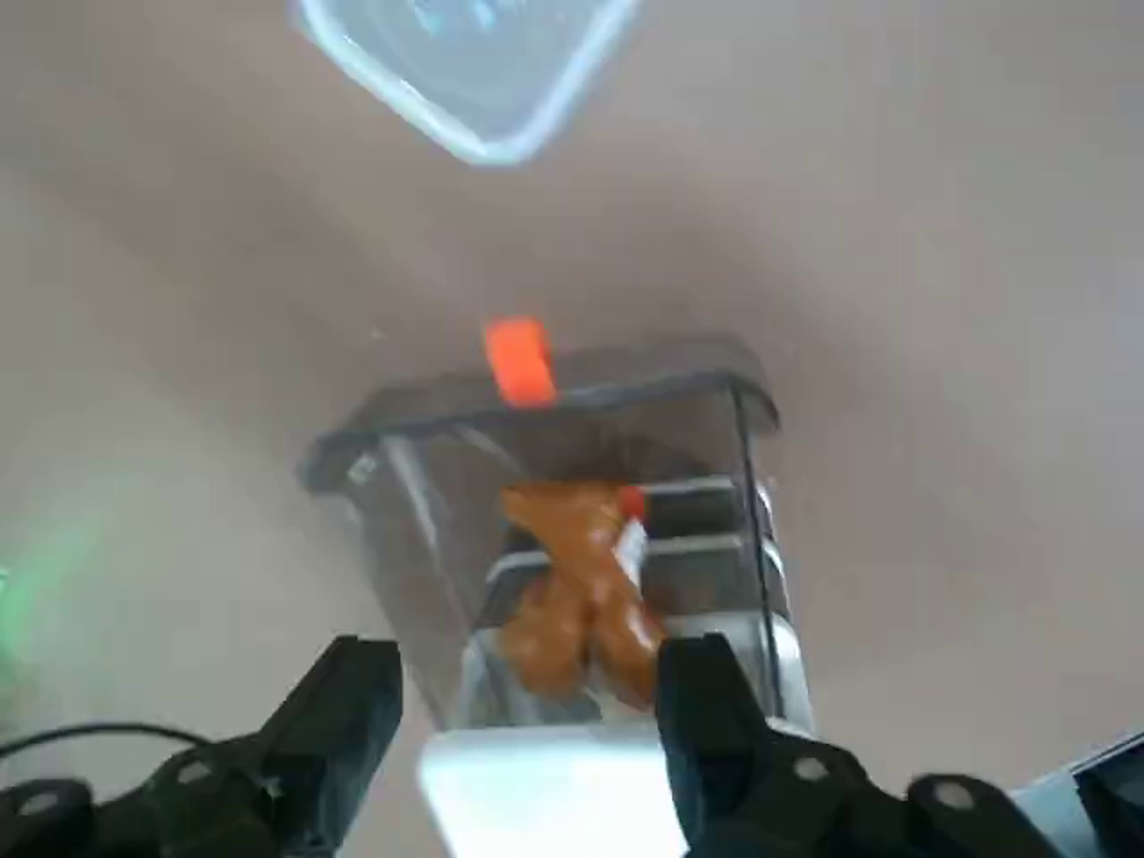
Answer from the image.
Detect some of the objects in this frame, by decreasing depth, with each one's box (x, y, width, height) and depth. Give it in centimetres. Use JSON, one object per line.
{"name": "clear plastic container", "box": [302, 340, 511, 518], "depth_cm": 36.3}
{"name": "orange clip", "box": [484, 316, 74, 92], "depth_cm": 32.3}
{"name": "clear plastic container", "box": [297, 0, 343, 164], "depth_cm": 27.2}

